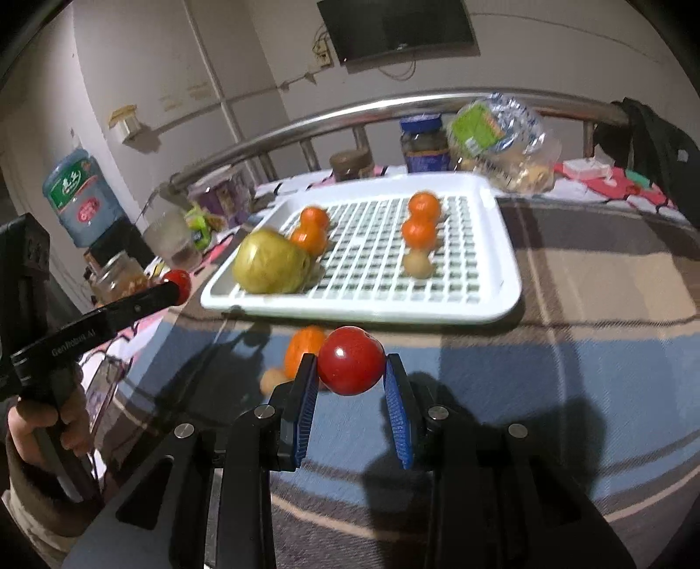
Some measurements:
Tell me how far it is between the spot at [358, 138] and the spot at [477, 138].
a. 12 inches b. 21 inches
Answer: a
Could you check if the spot at [288, 159] is closer to the camera than 100 inches?
a. Yes b. No
Answer: a
Find which of the spot at [358, 138] and the spot at [418, 288] lies farther from the camera.
a. the spot at [418, 288] b. the spot at [358, 138]
Answer: b
